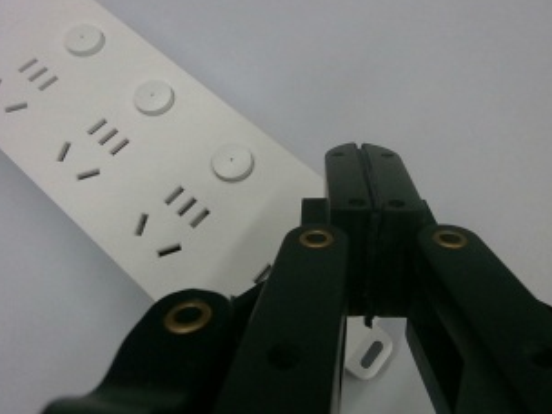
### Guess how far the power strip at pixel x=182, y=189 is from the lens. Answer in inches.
~5.4 inches

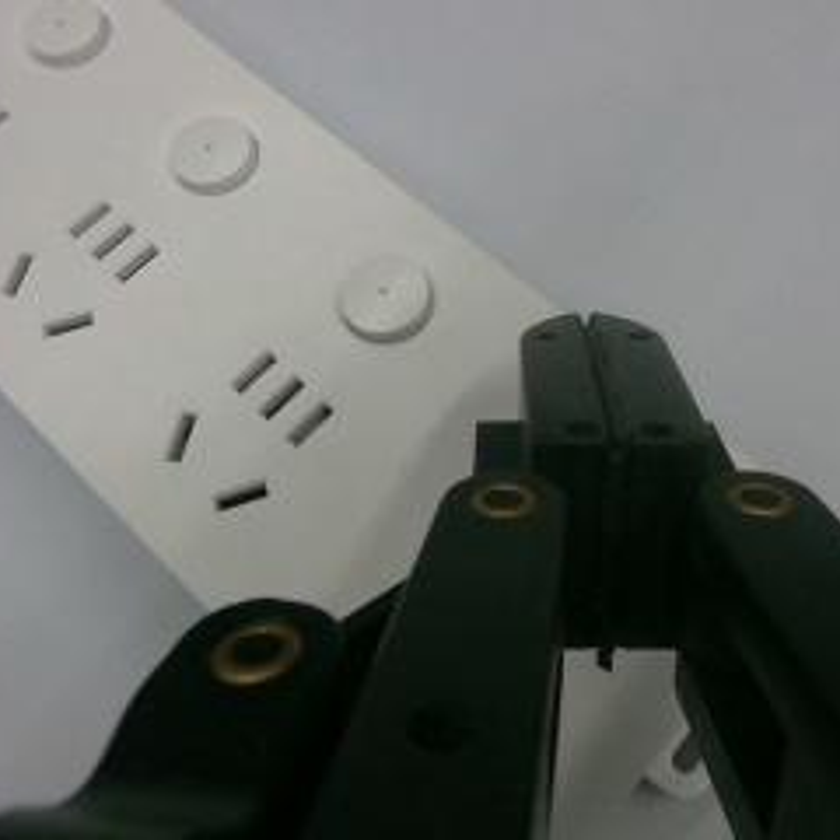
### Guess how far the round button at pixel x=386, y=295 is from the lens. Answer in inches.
~4.7 inches

